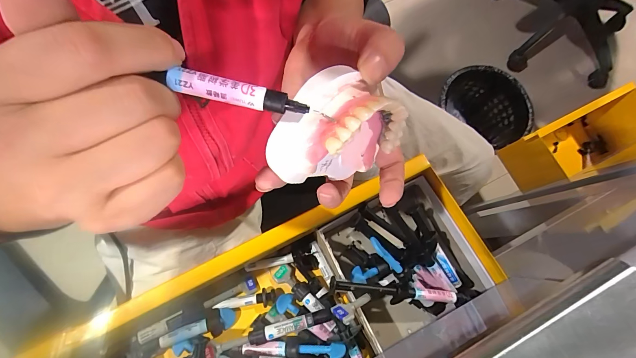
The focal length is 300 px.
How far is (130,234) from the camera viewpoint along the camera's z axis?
36.6 cm

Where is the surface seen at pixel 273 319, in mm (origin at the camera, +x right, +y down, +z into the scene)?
(-44, 137, 291)

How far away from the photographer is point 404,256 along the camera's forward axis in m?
0.282

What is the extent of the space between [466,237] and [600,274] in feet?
0.423

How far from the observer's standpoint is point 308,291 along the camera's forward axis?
0.303 meters

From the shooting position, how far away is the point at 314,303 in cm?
29.8

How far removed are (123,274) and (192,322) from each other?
0.139m

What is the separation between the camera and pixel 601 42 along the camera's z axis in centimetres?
110.4

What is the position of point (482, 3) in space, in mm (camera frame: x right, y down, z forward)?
(695, -741, 1254)

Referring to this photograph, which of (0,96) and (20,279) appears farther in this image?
(20,279)

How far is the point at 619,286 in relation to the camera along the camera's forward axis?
0.513 feet

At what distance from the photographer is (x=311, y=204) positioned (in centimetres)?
56.6

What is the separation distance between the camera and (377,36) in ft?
0.520

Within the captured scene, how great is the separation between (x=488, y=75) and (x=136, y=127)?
98.3cm

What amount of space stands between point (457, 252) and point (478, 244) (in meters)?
0.033

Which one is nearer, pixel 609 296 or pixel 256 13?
pixel 609 296

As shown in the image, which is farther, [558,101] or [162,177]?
[558,101]

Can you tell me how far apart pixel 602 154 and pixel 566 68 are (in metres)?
0.598

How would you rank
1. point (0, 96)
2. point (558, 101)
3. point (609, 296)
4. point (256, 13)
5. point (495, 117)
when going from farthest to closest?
point (558, 101), point (495, 117), point (256, 13), point (609, 296), point (0, 96)

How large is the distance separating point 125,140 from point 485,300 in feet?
1.053

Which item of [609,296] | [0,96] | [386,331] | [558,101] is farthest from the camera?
[558,101]

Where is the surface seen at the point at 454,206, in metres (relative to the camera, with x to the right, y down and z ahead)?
(0.133, 0.026, 0.290)

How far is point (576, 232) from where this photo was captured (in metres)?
0.598
